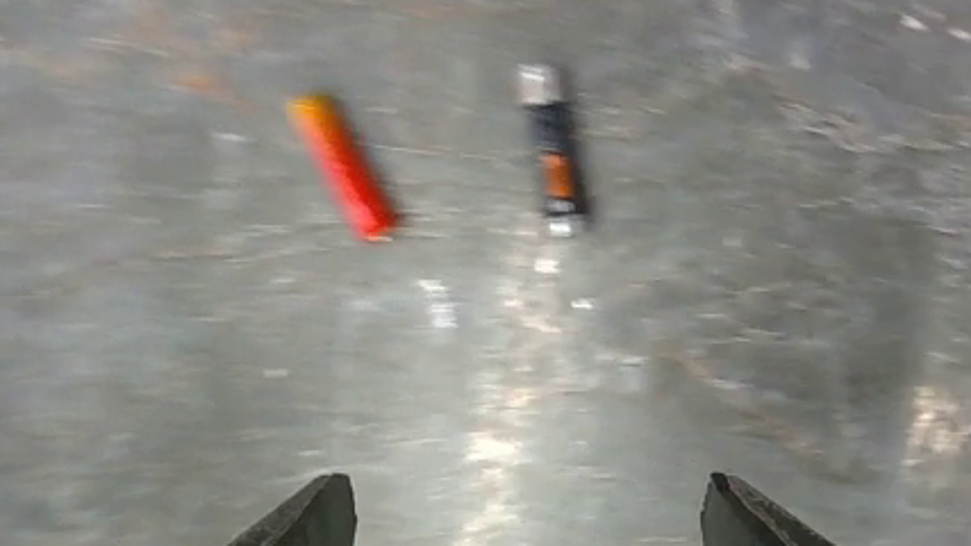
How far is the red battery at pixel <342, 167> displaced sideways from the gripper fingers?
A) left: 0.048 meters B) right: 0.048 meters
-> A) left: 0.048 meters
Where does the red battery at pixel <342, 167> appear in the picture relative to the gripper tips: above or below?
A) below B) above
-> B) above
